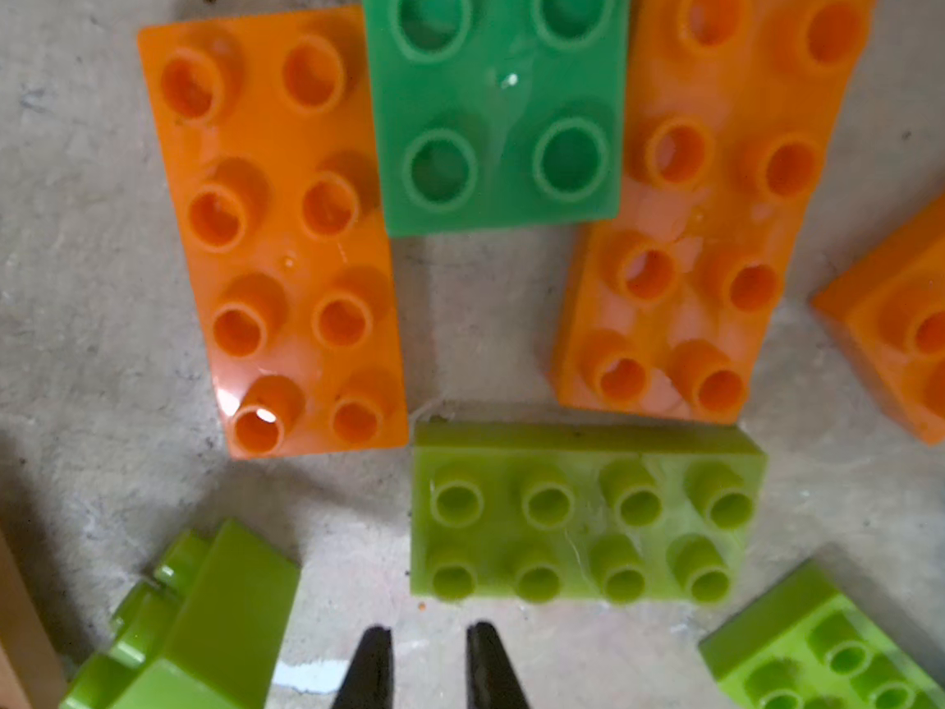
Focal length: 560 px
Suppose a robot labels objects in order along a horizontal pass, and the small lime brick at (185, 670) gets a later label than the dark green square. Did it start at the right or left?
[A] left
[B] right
[B] right
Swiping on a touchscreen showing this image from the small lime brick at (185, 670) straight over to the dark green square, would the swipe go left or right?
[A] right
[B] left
[A] right
